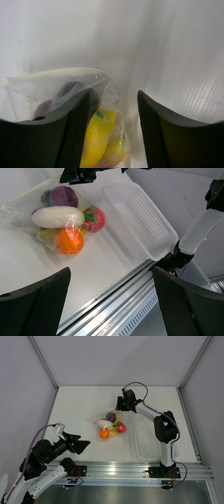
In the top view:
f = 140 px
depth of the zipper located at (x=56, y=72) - 27.3 centimeters
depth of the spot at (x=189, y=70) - 18.7 centimeters
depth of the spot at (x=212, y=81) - 17.9 centimeters
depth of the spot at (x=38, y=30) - 27.6 centimeters
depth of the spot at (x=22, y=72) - 31.5 centimeters
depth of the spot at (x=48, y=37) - 26.9 centimeters
